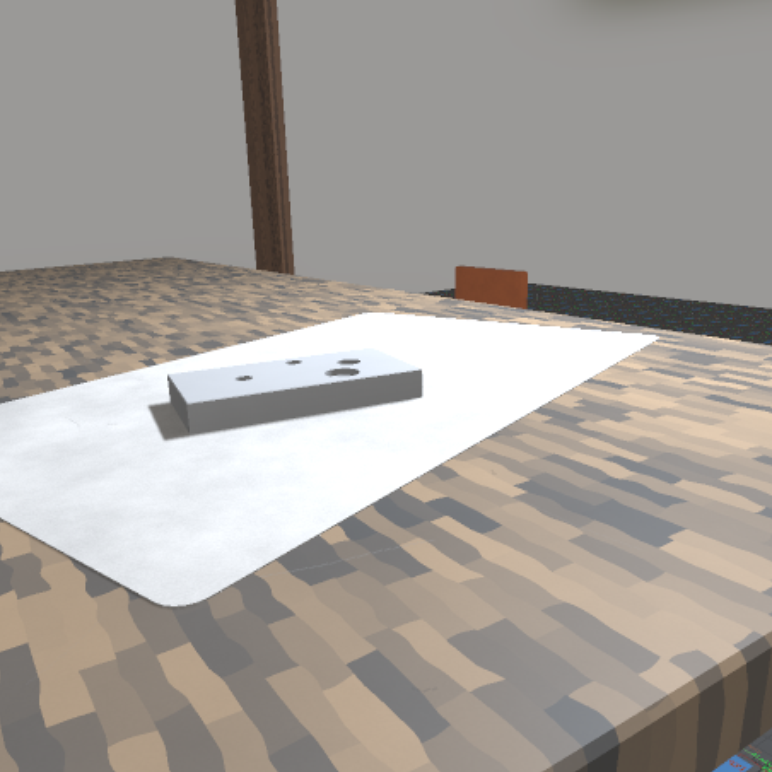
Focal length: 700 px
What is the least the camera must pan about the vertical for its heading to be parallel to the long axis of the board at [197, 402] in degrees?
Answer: 65 deg
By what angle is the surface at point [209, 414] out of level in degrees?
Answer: 90 deg
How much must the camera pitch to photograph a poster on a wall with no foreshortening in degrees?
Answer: 15 deg
